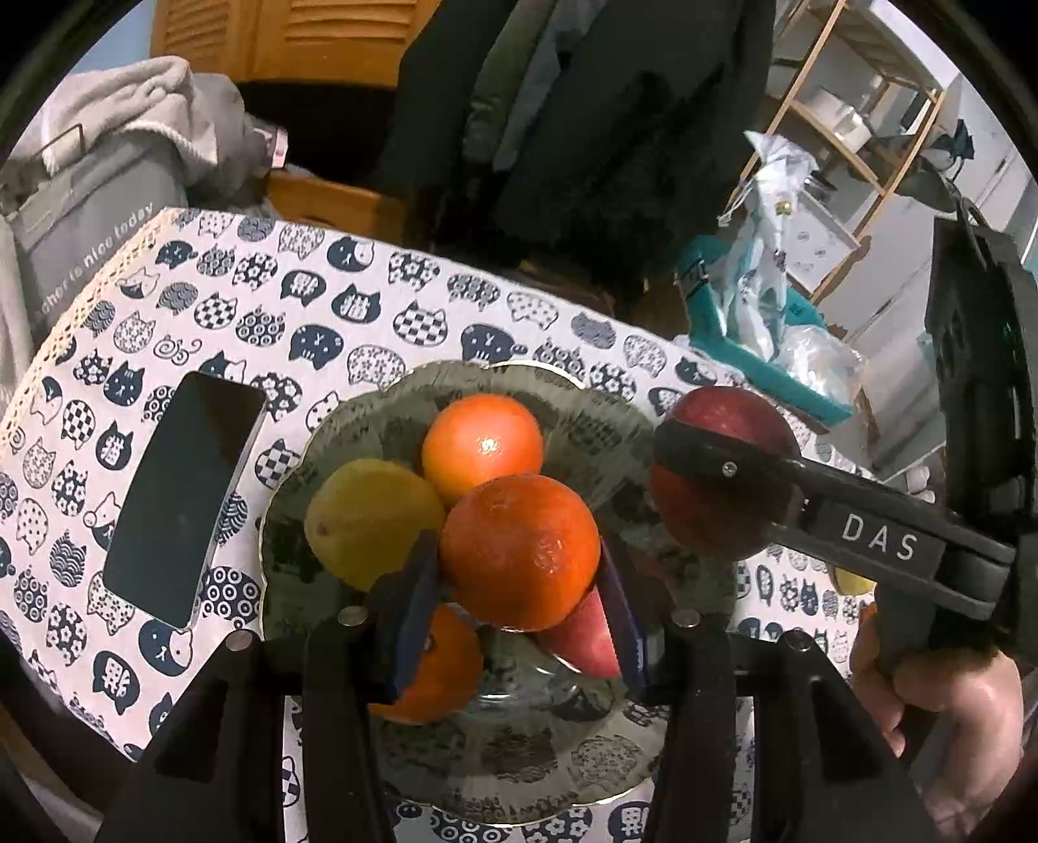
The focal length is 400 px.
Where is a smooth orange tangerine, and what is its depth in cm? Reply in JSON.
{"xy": [482, 446], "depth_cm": 19.0}
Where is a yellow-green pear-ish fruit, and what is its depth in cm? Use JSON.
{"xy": [370, 519], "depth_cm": 14.6}
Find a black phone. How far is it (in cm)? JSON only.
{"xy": [185, 500], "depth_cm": 16.9}
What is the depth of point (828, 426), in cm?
52.0
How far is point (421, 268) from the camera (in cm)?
28.2
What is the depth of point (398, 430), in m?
0.242
